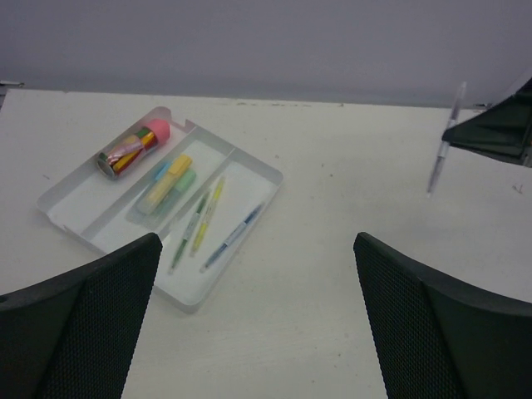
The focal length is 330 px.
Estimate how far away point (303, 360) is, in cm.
41.9
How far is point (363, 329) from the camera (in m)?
0.458
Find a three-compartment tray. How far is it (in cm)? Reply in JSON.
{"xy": [89, 205], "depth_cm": 47.5}
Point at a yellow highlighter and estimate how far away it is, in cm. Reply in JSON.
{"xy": [179, 165], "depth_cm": 50.6}
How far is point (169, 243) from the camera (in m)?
0.469
